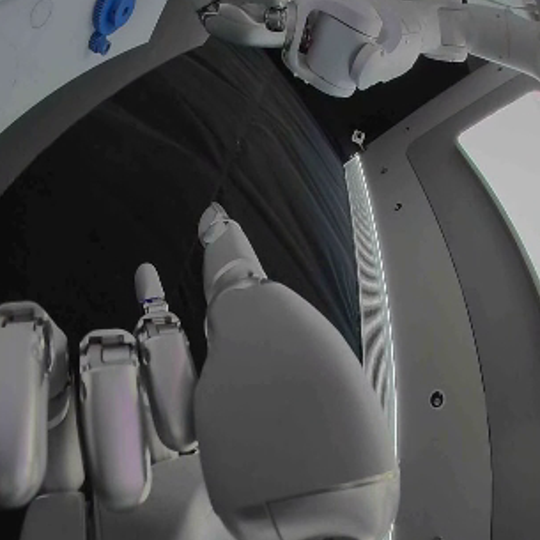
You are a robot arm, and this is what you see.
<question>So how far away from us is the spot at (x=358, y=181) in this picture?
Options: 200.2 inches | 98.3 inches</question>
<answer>98.3 inches</answer>
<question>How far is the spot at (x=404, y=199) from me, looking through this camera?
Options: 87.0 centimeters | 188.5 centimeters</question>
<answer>188.5 centimeters</answer>
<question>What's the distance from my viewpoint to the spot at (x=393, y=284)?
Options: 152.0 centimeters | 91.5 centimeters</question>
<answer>152.0 centimeters</answer>
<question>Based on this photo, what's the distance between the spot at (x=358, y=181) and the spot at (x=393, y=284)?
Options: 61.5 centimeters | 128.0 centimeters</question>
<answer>128.0 centimeters</answer>
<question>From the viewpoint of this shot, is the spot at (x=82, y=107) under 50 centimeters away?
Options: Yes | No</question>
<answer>Yes</answer>
